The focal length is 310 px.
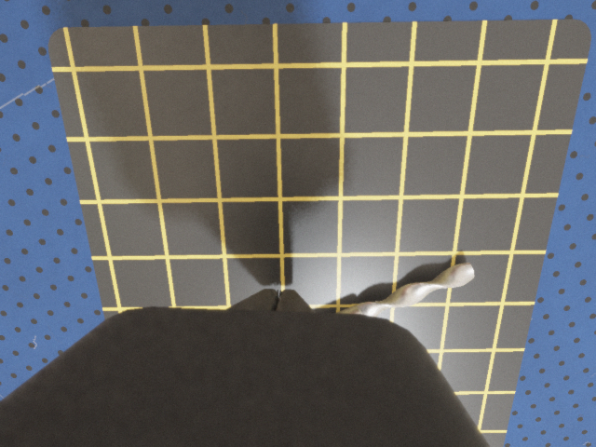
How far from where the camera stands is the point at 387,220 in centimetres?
13.8

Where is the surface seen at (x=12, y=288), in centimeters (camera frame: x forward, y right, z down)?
(14.7, -13.6, 3.1)

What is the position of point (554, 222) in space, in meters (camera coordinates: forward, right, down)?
(0.139, 0.115, -0.001)

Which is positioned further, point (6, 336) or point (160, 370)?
point (6, 336)

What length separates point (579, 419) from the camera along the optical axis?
0.170m

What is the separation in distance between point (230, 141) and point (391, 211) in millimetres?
76

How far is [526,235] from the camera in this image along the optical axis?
0.460 ft

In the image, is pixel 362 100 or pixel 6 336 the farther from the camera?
pixel 6 336

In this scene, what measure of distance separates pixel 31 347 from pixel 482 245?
0.226 m

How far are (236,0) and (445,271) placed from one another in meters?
0.142

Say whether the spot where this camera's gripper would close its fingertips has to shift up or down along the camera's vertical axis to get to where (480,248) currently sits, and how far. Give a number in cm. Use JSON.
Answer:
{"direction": "up", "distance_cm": 2.2}

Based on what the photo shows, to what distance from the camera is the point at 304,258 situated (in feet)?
0.469

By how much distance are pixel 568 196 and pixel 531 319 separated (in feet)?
0.204

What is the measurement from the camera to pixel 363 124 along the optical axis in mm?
127

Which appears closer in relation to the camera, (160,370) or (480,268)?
(160,370)

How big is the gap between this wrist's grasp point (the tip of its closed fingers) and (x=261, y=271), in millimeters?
15

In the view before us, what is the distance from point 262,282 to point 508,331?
12.5 cm

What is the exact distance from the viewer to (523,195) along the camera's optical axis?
13.5cm

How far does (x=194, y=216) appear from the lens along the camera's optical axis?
13.8 cm

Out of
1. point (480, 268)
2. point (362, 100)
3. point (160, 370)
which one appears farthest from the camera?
point (480, 268)

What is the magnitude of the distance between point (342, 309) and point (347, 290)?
1.1 cm

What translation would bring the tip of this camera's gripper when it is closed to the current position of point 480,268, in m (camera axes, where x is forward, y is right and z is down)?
(0.005, 0.094, -0.012)

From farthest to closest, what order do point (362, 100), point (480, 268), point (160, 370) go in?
point (480, 268) > point (362, 100) > point (160, 370)

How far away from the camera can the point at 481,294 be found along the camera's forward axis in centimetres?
14.8

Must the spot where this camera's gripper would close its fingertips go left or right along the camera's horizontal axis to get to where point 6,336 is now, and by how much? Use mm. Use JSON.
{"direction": "left", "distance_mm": 138}

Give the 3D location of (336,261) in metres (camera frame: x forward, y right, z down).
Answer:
(0.143, 0.018, 0.018)

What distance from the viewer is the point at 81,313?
15.1cm
